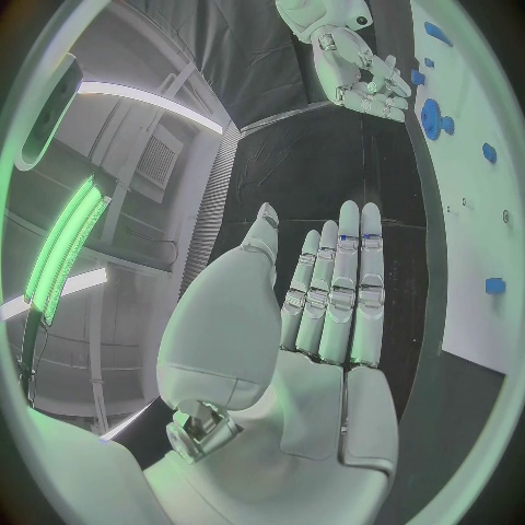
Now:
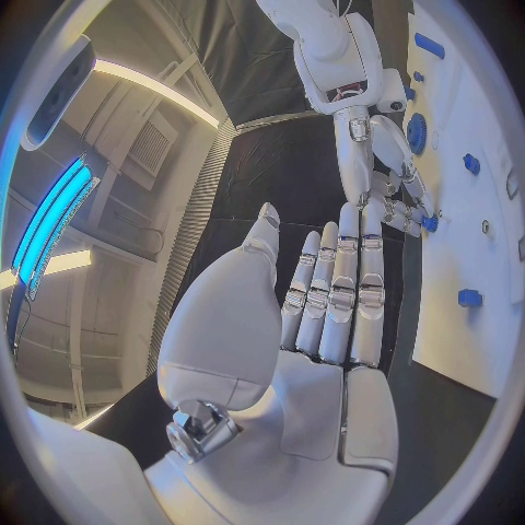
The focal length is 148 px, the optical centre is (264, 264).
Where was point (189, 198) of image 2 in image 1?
[200, 206]
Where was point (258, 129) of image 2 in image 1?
[263, 129]
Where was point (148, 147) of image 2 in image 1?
[154, 161]
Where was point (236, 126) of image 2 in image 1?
[241, 129]
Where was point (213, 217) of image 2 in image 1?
[225, 222]
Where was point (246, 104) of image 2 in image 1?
[248, 106]
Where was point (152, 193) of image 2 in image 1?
[163, 205]
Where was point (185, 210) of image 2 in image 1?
[196, 218]
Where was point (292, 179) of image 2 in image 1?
[302, 176]
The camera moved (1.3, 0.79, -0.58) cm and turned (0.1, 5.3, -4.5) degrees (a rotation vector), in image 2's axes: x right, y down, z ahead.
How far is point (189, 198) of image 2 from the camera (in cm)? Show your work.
In image 1: (200, 206)
Lens distortion: too large to triangulate
Depth: about 154.2 cm
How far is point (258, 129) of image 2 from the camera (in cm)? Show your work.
In image 1: (263, 129)
Lens distortion: too large to triangulate
Depth: about 115.5 cm
